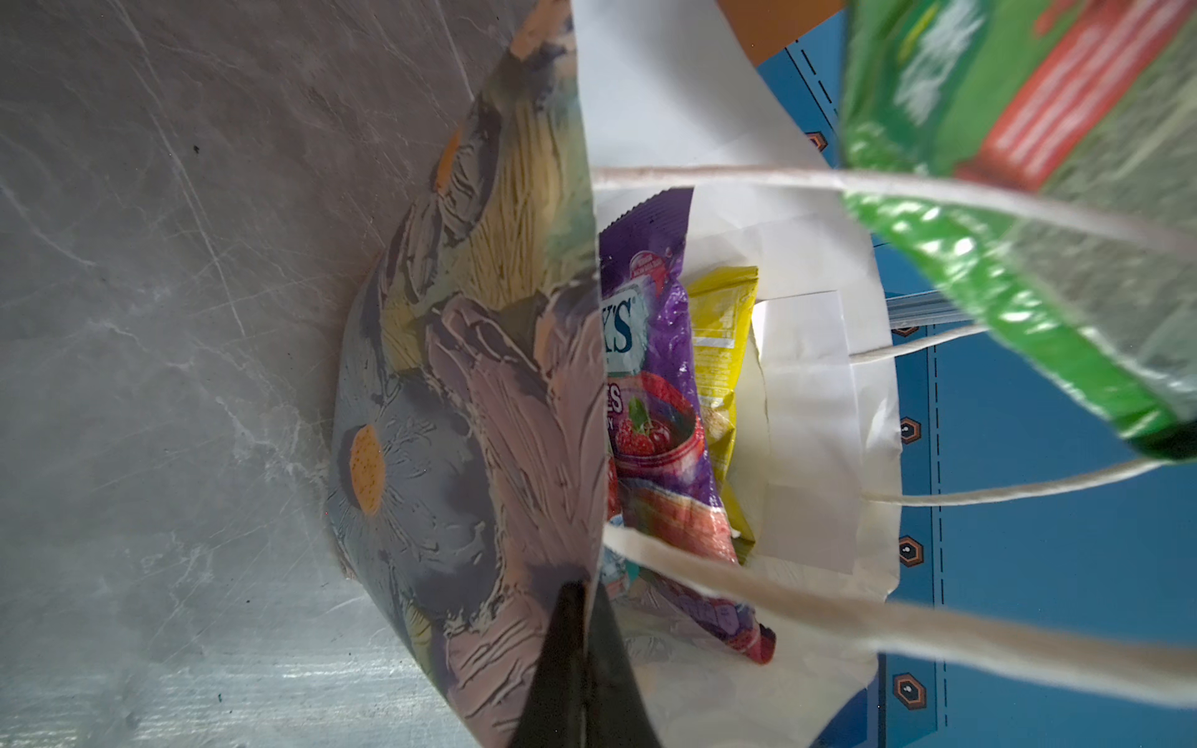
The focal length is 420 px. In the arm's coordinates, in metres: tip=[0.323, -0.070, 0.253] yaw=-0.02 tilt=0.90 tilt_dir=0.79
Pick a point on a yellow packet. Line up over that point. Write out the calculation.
Yellow packet: at (719, 337)
Going straight down, the gripper lands at: (349, 490)
Gap right in the image: about 0.136 m
Gap up in the image: about 0.084 m
Image right, in the arm's axes = (cos(yaw), sin(yaw)) = (cos(-0.02), sin(-0.02)) = (1.000, -0.020)
Image up, in the arm's axes = (-sin(yaw), cos(yaw)) = (0.020, 1.000)
Move = gap right * image right + gap up * image up = 0.136 * (1.000, -0.020) + 0.084 * (0.020, 1.000) = (0.138, 0.081) m
New position = tip + move = (0.323, -0.070) + (0.138, 0.081) = (0.461, 0.011) m
Length of the move = sqrt(0.138^2 + 0.081^2) = 0.160 m
Already lined up (within 0.02 m)? 0.160 >= 0.02, so no
